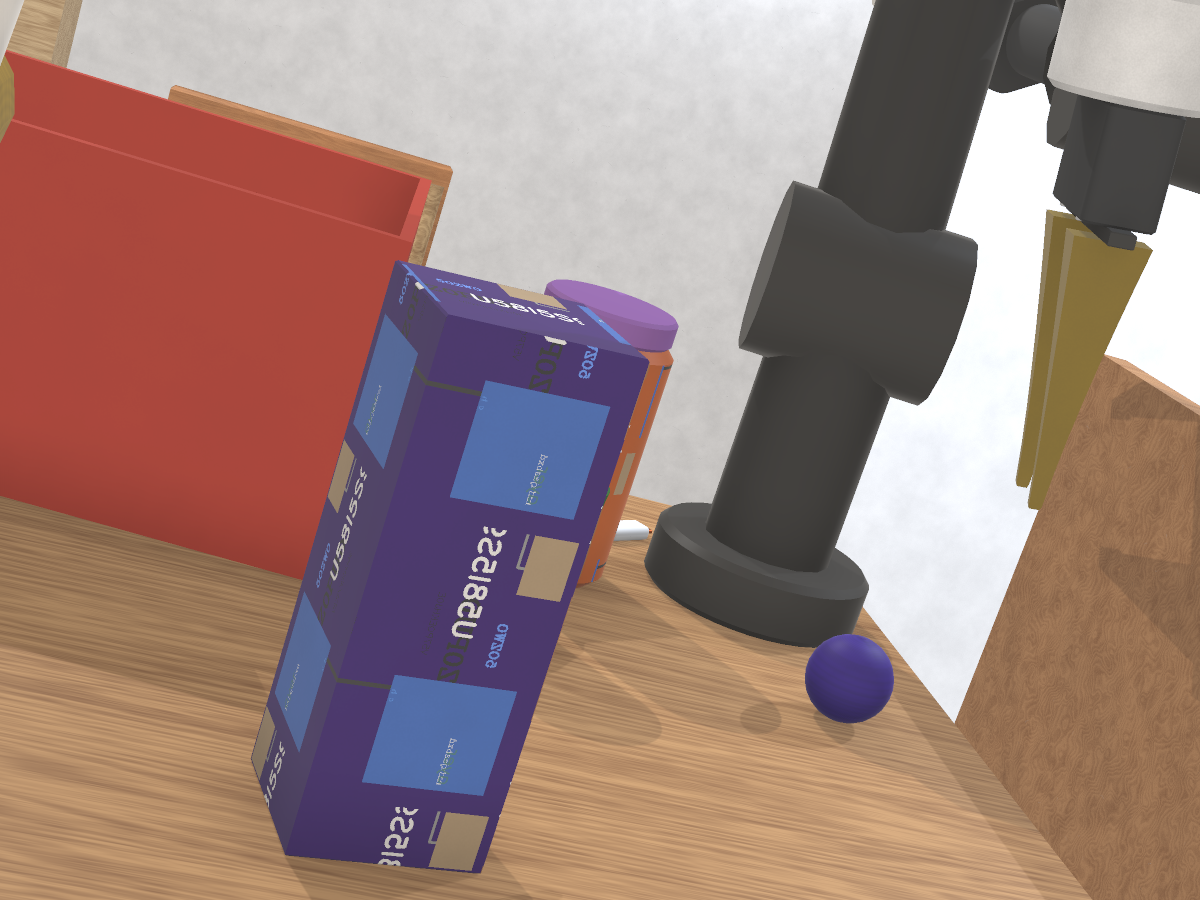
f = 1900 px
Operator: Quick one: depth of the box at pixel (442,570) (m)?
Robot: Looks like 0.635 metres.
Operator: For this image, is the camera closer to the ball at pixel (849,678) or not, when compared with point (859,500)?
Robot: yes
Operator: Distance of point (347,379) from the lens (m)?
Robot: It's 0.874 metres away.
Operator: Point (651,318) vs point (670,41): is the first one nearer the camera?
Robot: yes
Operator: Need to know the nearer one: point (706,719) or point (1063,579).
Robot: Going with point (706,719).
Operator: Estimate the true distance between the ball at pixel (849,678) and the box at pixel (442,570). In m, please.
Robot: Roughly 0.340 metres in a straight line.
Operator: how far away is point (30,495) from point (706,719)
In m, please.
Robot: Straight line: 0.331 metres.
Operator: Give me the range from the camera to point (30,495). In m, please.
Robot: It's 0.883 metres away.
